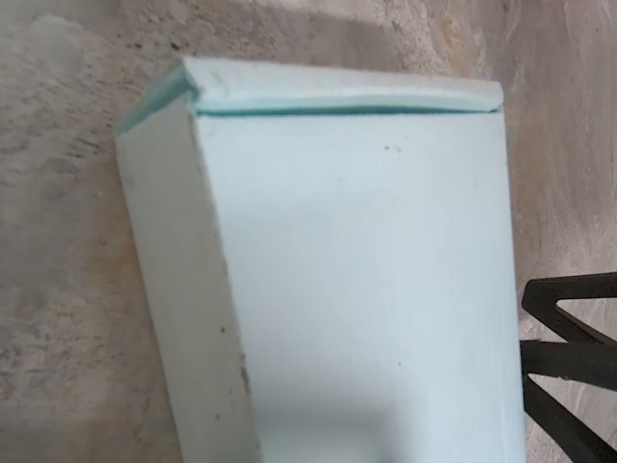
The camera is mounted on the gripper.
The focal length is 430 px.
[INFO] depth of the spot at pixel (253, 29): 13 centimetres
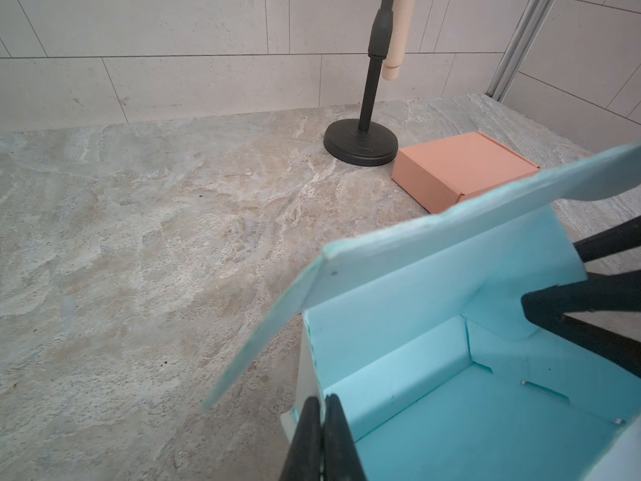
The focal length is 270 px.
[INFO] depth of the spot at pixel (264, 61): 47 centimetres
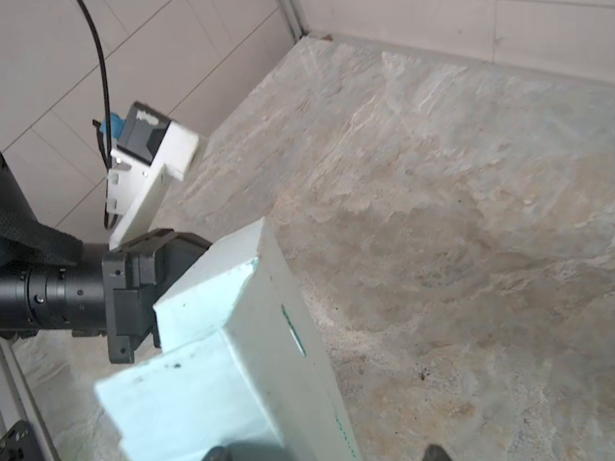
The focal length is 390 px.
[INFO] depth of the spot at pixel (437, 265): 41 centimetres
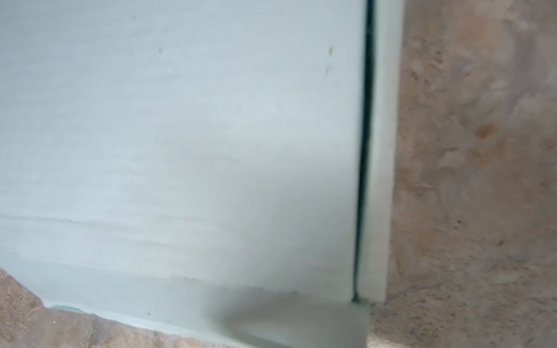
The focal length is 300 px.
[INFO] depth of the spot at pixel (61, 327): 17 centimetres
